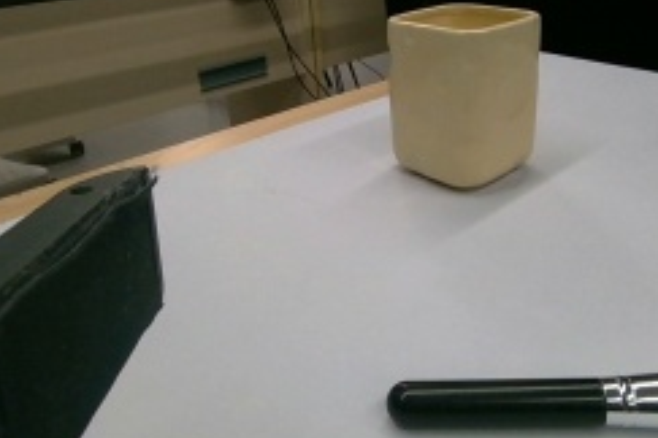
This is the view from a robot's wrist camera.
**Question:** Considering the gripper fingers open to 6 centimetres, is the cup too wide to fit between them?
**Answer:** yes

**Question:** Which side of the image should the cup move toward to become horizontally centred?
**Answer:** left

